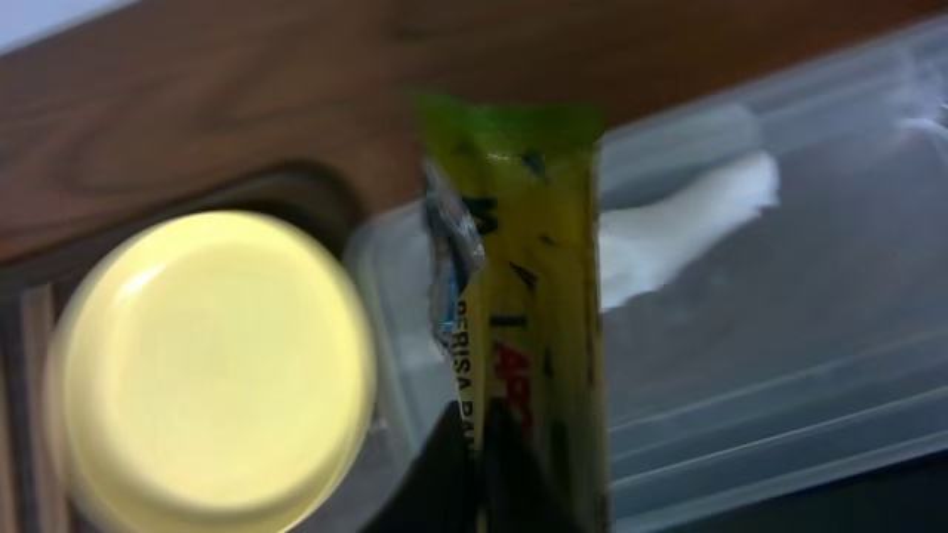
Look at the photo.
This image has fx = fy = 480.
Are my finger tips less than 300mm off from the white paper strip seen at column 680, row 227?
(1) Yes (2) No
(1) Yes
